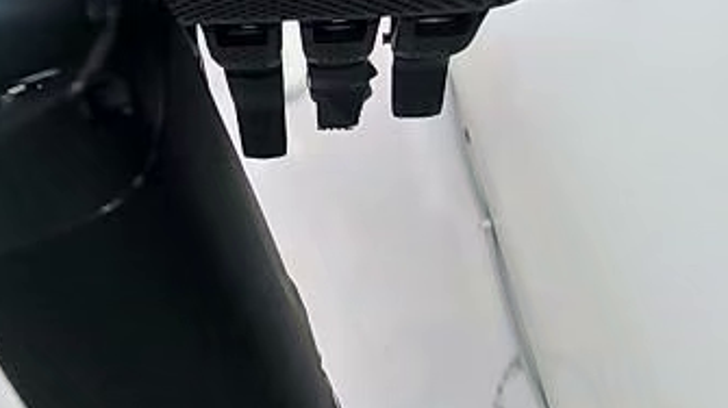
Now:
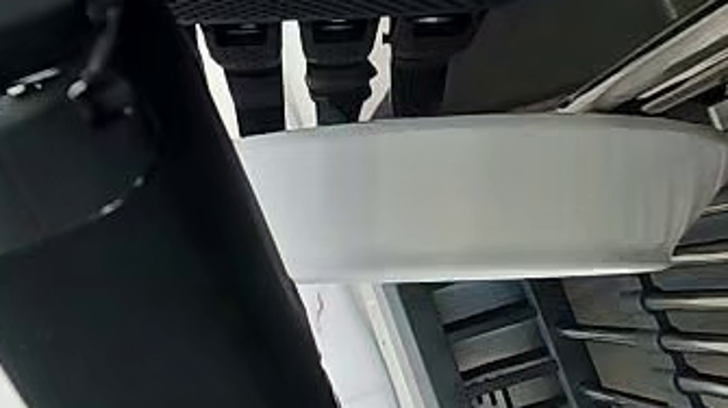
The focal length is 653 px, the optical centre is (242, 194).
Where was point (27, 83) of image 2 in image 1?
on the gripper
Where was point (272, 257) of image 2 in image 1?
on the gripper
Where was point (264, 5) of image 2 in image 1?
on the gripper
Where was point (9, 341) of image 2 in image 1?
on the gripper
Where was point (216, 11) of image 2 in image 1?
on the gripper
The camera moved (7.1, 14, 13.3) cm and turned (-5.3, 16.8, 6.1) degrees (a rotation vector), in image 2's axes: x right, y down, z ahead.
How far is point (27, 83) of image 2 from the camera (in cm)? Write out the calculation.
In image 1: it moves with the camera, so can't triangulate
Depth ≈ 5.8 cm
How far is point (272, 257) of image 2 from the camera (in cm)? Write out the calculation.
In image 1: it moves with the camera, so can't triangulate
Depth ≈ 7.2 cm
